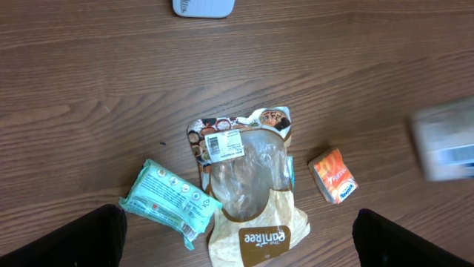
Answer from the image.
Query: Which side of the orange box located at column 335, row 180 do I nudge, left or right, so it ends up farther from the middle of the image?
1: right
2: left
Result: 2
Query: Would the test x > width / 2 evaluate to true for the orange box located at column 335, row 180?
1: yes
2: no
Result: 1
